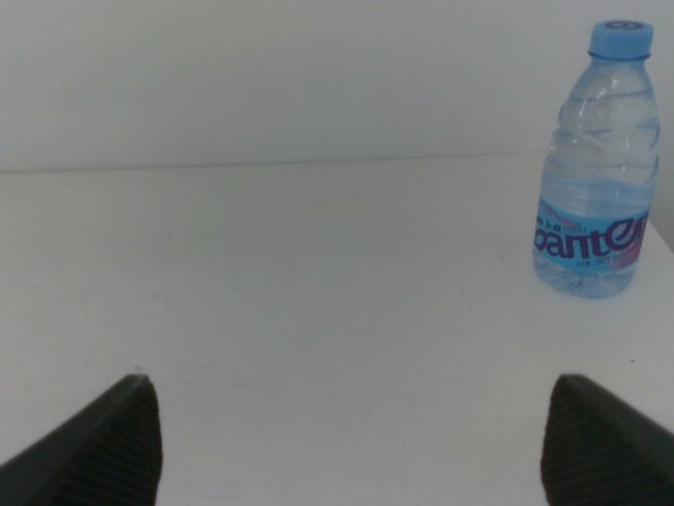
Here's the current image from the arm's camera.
> distance camera the point at [20, 384]
Reply in plain English.
I'd say 14.5 inches.
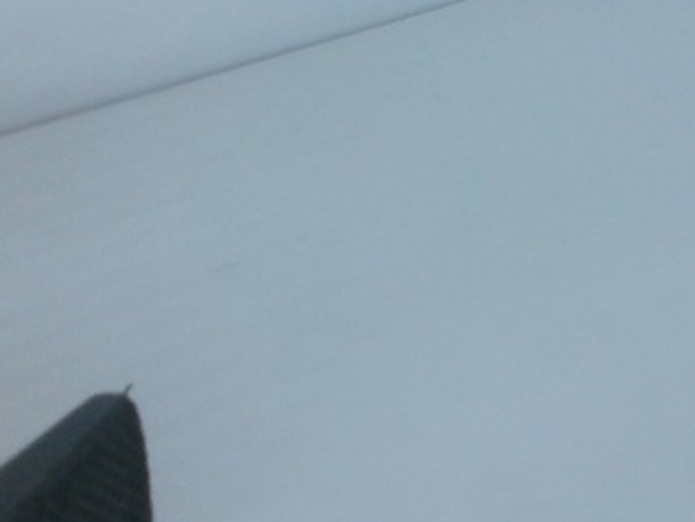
> distance camera the point at [598, 49]
Reply in plain English.
I'd say 23.3 inches.
